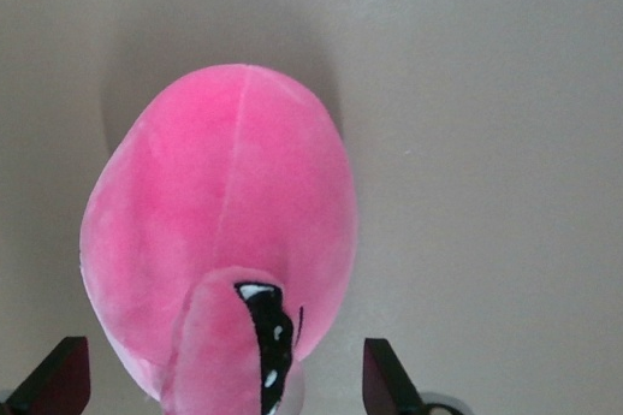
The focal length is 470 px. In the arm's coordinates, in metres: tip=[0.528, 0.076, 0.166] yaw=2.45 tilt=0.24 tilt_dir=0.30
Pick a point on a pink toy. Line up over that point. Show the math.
Pink toy: pixel (219, 225)
Where the gripper would land: (226, 367)
Offset right in the image ≈ -0.007 m
Offset up in the image ≈ 0.044 m
Image right, in the arm's axes = (cos(yaw), sin(yaw)) = (cos(2.45), sin(2.45)) = (-0.770, 0.638)
Image up, in the arm's axes = (-sin(yaw), cos(yaw)) = (-0.638, -0.770)
Move = offset right · image right + offset up · image up = -0.007 · (-0.770, 0.638) + 0.044 · (-0.638, -0.770) = (-0.023, -0.038) m
Target = tip + move = (0.528, 0.076) + (-0.023, -0.038) = (0.505, 0.038) m
Distance to move = √((-0.023)² + (-0.038)²) = 0.044 m
Lined up to begin with (within 0.02 m)? 0.044 ≥ 0.02, so no
